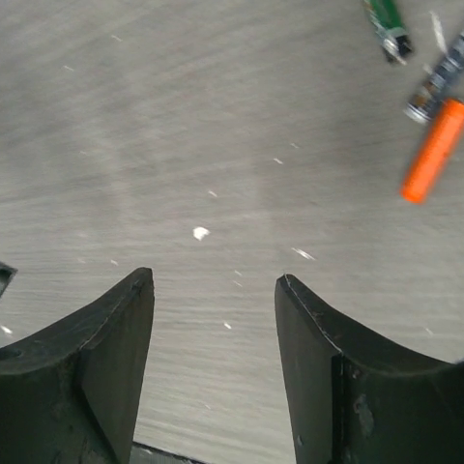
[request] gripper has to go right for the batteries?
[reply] Yes.
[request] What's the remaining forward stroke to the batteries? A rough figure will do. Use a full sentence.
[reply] Along the tool axis, the batteries sits beyond the tool tip by 5 cm.
